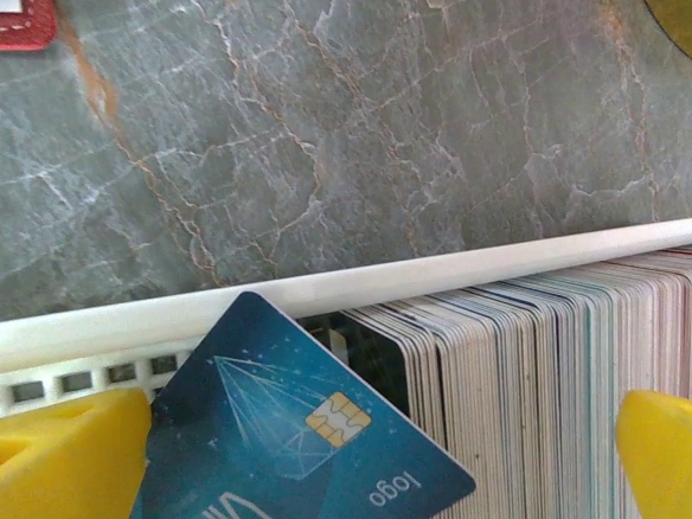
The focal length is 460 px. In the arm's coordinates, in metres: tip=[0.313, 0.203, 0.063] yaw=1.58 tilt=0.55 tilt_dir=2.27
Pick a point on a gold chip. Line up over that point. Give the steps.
Gold chip: pixel (334, 421)
Spot straight below the gripper: (385, 412)
Offset right in the image ≈ -0.013 m
Offset up in the image ≈ 0.003 m
Image right, in the arm's axes = (cos(yaw), sin(yaw)) = (cos(1.58), sin(1.58)) = (-0.009, 1.000)
Image up, in the arm's axes = (-sin(yaw), cos(yaw)) = (-1.000, -0.009)
Move = offset right · image right + offset up · image up = -0.013 · (-0.009, 1.000) + 0.003 · (-1.000, -0.009) = (-0.003, -0.013) m
Target = tip + move = (0.313, 0.203) + (-0.003, -0.013) = (0.310, 0.190) m
Length of the move = √((-0.003)² + (-0.013)²) = 0.013 m
Lined up already (within 0.02 m)? 0.013 < 0.02, so yes
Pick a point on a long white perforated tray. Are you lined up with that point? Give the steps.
Long white perforated tray: pixel (357, 281)
Spot straight below the gripper: (385, 412)
Offset right in the image ≈ -0.005 m
Offset up in the image ≈ 0.026 m
Image right, in the arm's axes = (cos(yaw), sin(yaw)) = (cos(1.58), sin(1.58)) = (-0.009, 1.000)
Image up, in the arm's axes = (-sin(yaw), cos(yaw)) = (-1.000, -0.009)
Move = offset right · image right + offset up · image up = -0.005 · (-0.009, 1.000) + 0.026 · (-1.000, -0.009) = (-0.026, -0.005) m
Target = tip + move = (0.313, 0.203) + (-0.026, -0.005) = (0.287, 0.198) m
Length of the move = √((-0.026)² + (-0.005)²) = 0.026 m
Lined up (within 0.02 m)? 0.026 ≥ 0.02, so no
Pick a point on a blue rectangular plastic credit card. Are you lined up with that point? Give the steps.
Blue rectangular plastic credit card: pixel (274, 421)
Spot straight below the gripper: (385, 412)
Offset right in the image ≈ -0.023 m
Offset up in the image ≈ 0.002 m
Image right, in the arm's axes = (cos(yaw), sin(yaw)) = (cos(1.58), sin(1.58)) = (-0.009, 1.000)
Image up, in the arm's axes = (-sin(yaw), cos(yaw)) = (-1.000, -0.009)
Move = offset right · image right + offset up · image up = -0.023 · (-0.009, 1.000) + 0.002 · (-1.000, -0.009) = (-0.002, -0.023) m
Target = tip + move = (0.313, 0.203) + (-0.002, -0.023) = (0.311, 0.180) m
Length of the move = √((-0.002)² + (-0.023)²) = 0.023 m
Lined up (within 0.02 m)? 0.023 ≥ 0.02, so no
